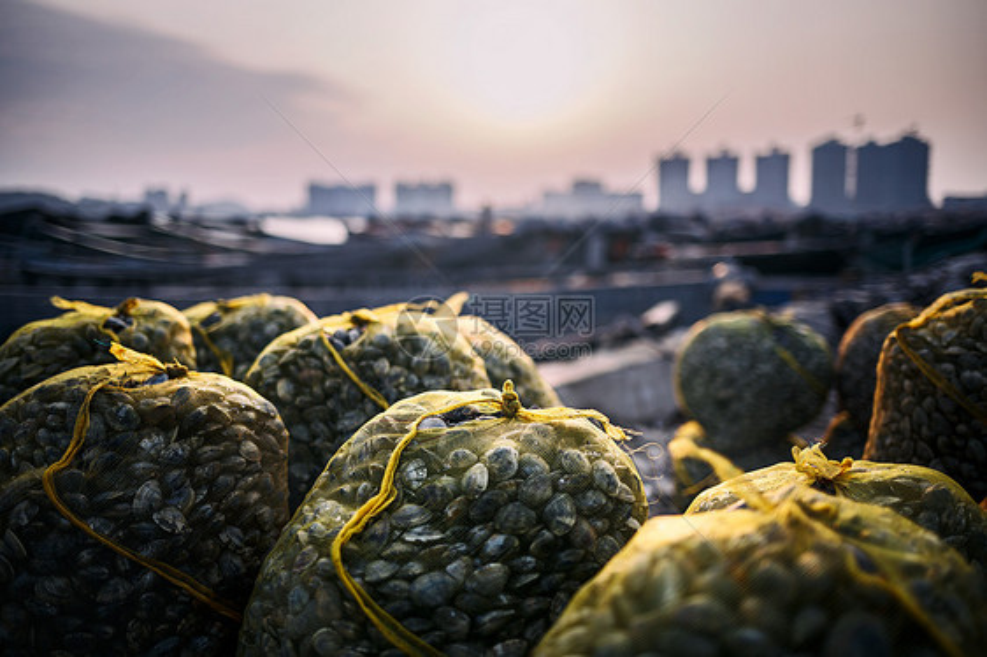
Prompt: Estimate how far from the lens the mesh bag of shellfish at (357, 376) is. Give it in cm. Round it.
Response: 120 centimetres

